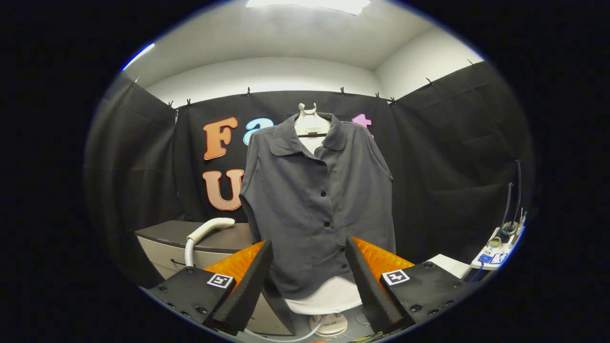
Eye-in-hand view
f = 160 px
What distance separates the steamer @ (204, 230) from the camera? Looks like 43.6 centimetres.
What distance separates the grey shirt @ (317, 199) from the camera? Looks like 42.6 centimetres.
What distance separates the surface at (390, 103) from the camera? Looks like 126.2 centimetres.
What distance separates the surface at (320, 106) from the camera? Looks like 114.3 centimetres.
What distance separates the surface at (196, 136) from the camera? Looks like 98.7 centimetres.
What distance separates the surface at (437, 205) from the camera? Looks like 86.0 centimetres.
